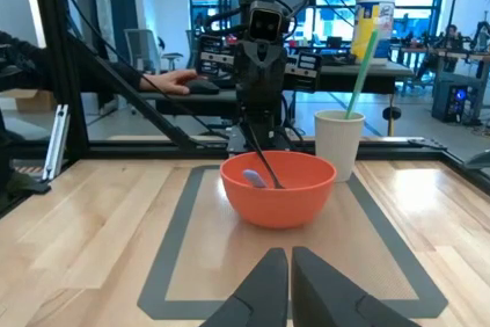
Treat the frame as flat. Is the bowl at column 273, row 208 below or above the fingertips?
In the frame, the bowl at column 273, row 208 is above the fingertips.
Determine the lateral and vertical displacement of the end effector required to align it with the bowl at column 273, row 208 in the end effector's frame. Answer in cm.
Move the gripper 1.1 cm to the right and 10.9 cm down.
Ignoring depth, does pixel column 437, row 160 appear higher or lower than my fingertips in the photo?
Pixel column 437, row 160 is higher in the photo.
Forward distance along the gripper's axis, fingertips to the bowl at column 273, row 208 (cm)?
30.9 cm in the pointing direction.
